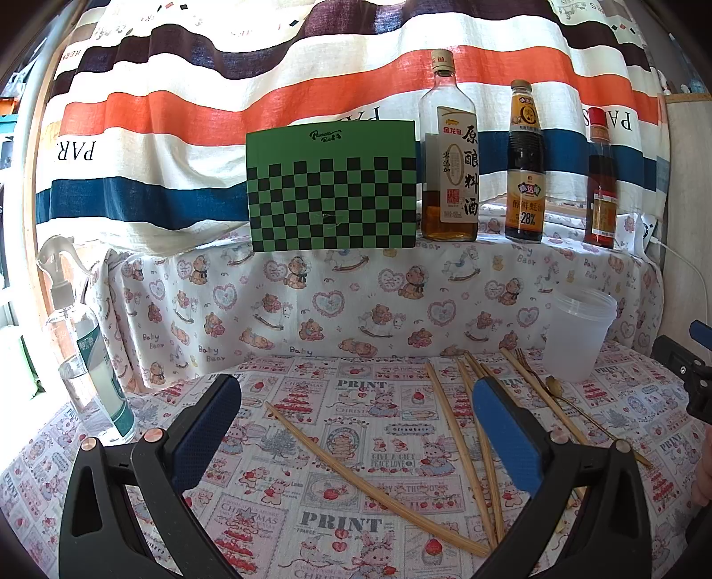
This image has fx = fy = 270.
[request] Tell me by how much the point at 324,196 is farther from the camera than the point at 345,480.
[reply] about 3.3 inches
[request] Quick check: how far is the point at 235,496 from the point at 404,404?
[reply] about 7.0 inches
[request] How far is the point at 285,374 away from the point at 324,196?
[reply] about 8.1 inches
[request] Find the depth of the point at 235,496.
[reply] about 5.8 inches
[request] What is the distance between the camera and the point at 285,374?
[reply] about 12.2 inches
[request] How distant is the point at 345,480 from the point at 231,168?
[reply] about 14.8 inches
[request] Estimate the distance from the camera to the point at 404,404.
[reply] about 10.1 inches
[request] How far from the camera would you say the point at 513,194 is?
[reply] about 12.3 inches
